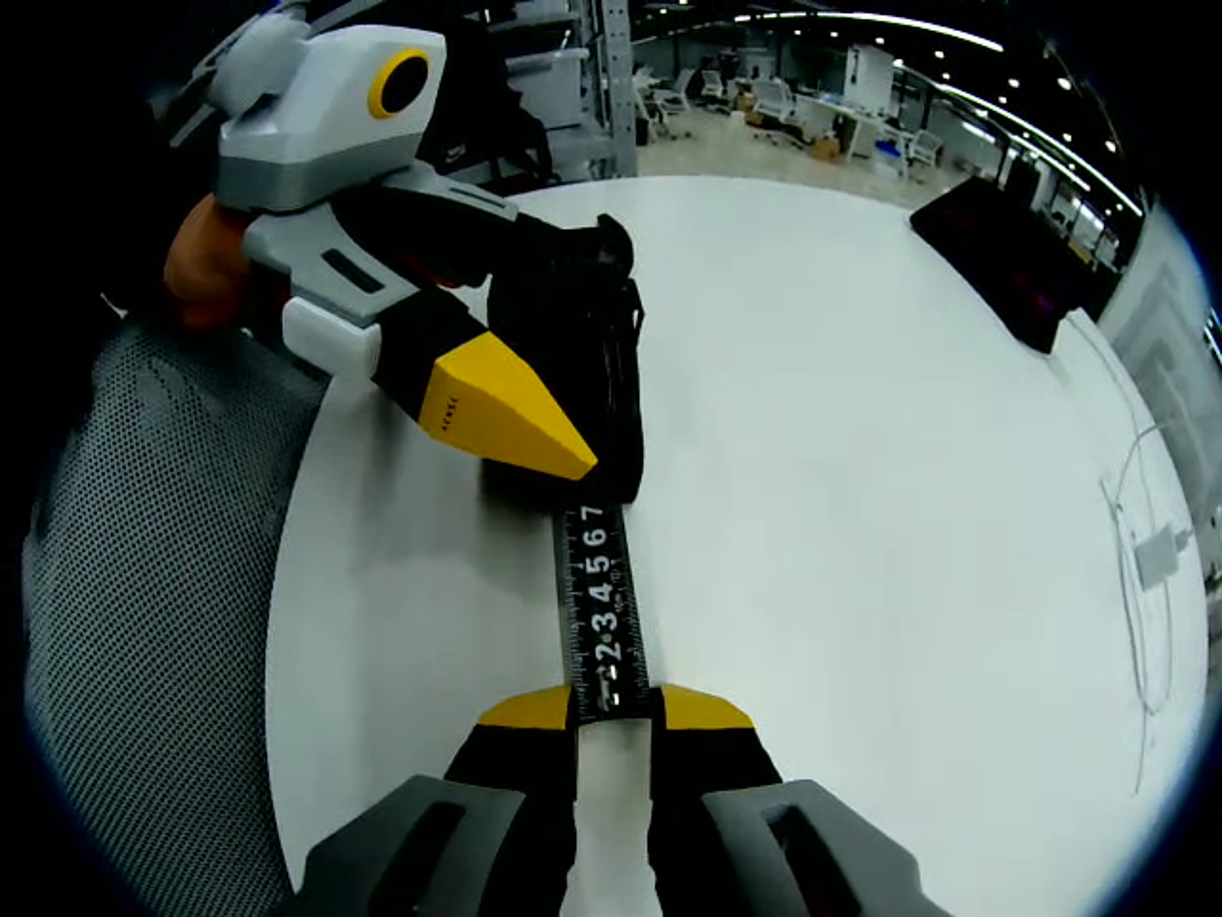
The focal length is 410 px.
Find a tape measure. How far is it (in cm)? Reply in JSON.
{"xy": [600, 621], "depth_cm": 11.2}
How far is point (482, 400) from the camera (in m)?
0.097
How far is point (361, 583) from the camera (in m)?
0.146
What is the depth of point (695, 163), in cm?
202.6
